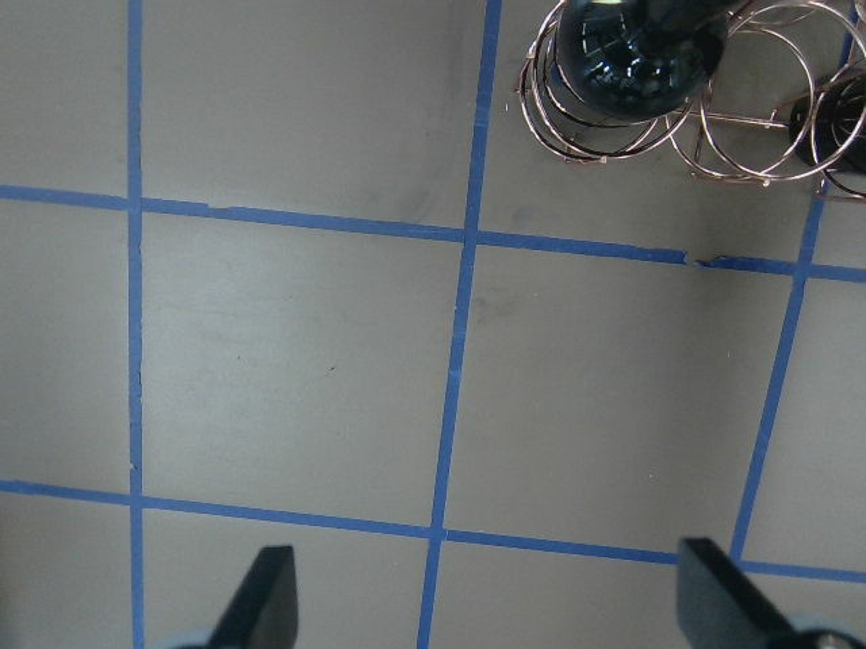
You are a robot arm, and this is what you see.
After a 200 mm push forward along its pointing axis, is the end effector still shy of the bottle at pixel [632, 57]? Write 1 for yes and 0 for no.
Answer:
0
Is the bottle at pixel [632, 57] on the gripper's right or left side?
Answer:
right
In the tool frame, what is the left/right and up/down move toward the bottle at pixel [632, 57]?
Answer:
68 mm to the right; 159 mm up
